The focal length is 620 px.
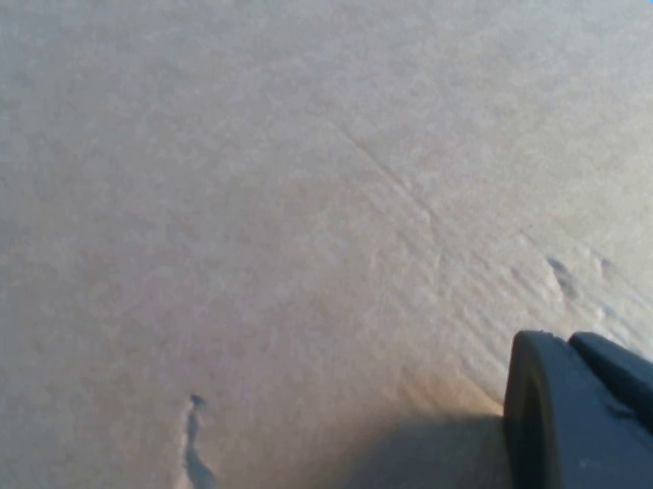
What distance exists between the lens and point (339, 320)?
13.2 cm

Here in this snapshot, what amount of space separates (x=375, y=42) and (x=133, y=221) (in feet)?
0.333

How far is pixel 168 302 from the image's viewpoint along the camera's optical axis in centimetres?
12.7

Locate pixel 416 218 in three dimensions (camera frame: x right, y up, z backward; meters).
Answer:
(0.024, 0.008, -0.154)

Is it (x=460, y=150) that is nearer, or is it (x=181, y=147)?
(x=181, y=147)

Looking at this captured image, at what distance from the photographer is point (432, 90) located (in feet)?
0.610

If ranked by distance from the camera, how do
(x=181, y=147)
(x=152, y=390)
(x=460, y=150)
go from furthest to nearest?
1. (x=460, y=150)
2. (x=181, y=147)
3. (x=152, y=390)

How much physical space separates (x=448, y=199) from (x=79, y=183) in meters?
0.090

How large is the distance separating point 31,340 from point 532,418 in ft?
0.296

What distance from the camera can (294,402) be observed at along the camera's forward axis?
11.9 cm

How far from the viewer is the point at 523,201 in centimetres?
16.6

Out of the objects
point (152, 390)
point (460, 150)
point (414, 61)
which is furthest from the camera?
point (414, 61)

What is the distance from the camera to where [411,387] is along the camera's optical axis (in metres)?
0.126

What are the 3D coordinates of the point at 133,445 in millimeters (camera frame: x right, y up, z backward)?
(-33, -34, -109)

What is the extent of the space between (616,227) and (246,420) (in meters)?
0.113

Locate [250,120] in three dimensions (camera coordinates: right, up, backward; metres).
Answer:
(-0.018, 0.035, -0.162)

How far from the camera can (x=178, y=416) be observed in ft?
0.372

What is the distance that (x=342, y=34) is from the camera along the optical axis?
0.193 meters

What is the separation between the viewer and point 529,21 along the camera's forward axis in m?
0.220

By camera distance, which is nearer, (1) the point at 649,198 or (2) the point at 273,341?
(2) the point at 273,341

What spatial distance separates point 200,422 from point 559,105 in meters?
0.147

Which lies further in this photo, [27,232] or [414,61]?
[414,61]

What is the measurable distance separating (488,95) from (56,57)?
0.123 metres
